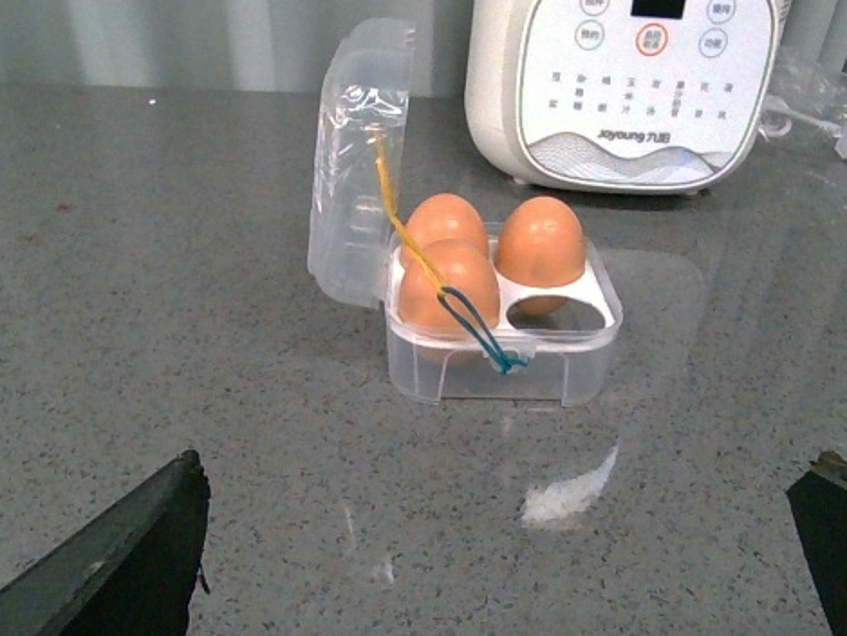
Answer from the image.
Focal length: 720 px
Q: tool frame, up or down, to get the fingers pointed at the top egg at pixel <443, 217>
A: down
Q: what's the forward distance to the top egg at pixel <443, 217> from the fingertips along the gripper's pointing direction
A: approximately 0.23 m
